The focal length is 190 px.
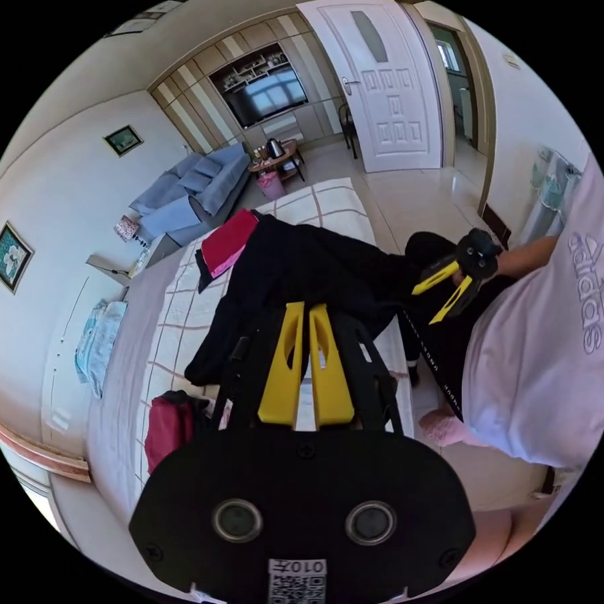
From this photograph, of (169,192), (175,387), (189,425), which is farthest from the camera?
(169,192)

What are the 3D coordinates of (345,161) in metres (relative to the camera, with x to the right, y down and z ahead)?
(0.615, -1.950, 2.144)

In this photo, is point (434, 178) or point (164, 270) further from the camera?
point (434, 178)

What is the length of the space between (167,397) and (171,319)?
45.0 centimetres

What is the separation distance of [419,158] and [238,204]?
2439mm

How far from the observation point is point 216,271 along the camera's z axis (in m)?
0.720

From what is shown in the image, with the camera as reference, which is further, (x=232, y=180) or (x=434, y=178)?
(x=232, y=180)

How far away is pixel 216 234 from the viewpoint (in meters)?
0.820

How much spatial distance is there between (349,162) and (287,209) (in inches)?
83.92

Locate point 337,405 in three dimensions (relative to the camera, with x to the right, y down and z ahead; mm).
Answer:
(14, 39, 64)

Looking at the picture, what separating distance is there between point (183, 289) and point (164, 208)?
4.800 ft

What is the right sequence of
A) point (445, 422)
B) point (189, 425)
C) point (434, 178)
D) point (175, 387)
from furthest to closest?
point (434, 178) → point (175, 387) → point (445, 422) → point (189, 425)

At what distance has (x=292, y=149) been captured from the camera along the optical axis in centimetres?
187.6

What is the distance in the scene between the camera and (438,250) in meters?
0.485

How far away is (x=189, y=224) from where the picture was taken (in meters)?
1.714

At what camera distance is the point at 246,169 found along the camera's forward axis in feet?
8.549

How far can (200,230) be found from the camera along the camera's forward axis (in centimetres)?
181.1

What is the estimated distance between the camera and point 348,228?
587 millimetres

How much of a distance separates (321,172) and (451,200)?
5.414 feet

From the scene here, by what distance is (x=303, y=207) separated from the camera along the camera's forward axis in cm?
73.1

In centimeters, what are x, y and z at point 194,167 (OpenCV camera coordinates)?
(-169.4, -215.2, 222.3)

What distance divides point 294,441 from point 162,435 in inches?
20.32

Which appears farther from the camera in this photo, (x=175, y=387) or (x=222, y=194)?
(x=222, y=194)
